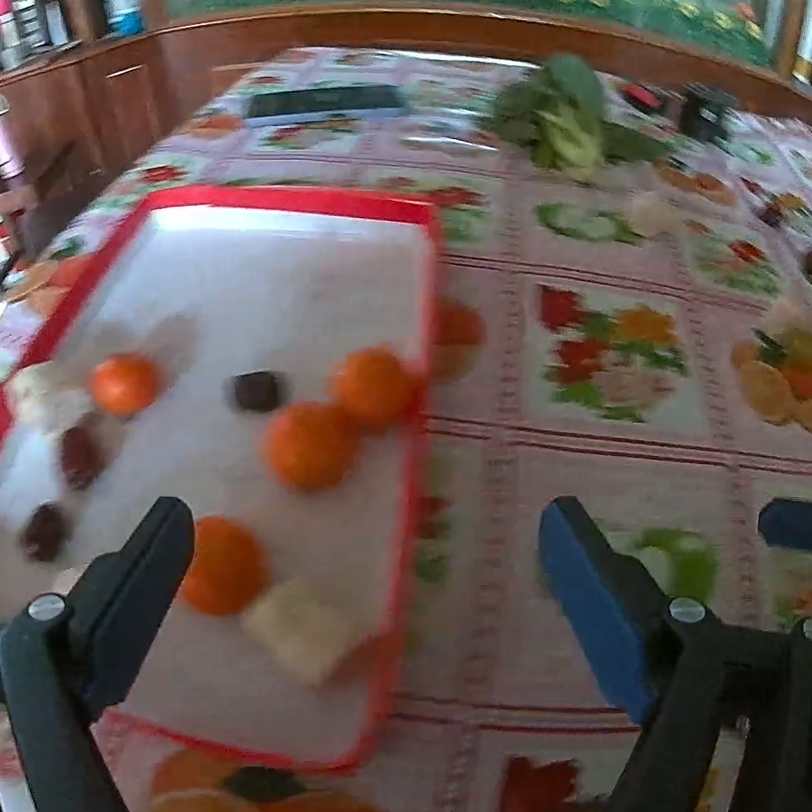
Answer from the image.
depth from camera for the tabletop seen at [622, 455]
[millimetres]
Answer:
214 millimetres
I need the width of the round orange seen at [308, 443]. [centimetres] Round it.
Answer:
4 centimetres
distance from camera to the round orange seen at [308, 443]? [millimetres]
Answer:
192 millimetres
